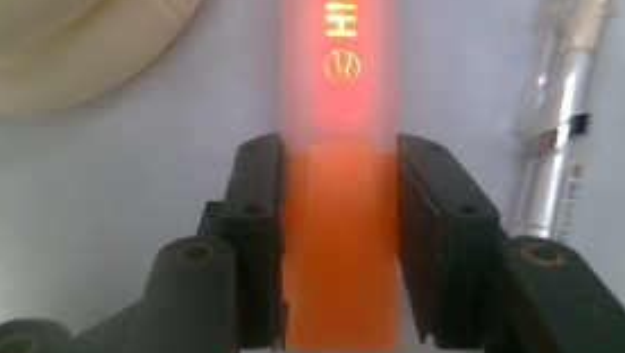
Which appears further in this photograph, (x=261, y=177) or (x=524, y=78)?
(x=524, y=78)

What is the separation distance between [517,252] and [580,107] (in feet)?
0.220

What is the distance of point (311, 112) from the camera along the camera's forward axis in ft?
0.274

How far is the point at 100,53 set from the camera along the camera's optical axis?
0.345 ft

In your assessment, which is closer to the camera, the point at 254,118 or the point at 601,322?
the point at 601,322

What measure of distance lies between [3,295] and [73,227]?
2.4 centimetres

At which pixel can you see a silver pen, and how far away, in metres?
[562, 87], 0.119 metres

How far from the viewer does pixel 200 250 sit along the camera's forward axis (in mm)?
68

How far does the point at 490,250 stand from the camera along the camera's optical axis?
0.069 m

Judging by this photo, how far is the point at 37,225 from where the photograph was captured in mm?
126

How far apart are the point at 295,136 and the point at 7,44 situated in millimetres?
56

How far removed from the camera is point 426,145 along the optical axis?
0.089m

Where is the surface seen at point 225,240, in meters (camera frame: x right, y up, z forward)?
(-0.012, -0.009, 0.068)

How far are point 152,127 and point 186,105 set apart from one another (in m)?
0.011

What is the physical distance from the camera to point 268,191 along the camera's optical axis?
0.073m

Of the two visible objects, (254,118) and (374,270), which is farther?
(254,118)

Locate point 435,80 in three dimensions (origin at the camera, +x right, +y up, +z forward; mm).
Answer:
(32, 25, 128)

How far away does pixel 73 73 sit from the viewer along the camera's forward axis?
4.16 inches

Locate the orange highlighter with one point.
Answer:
[340,44]
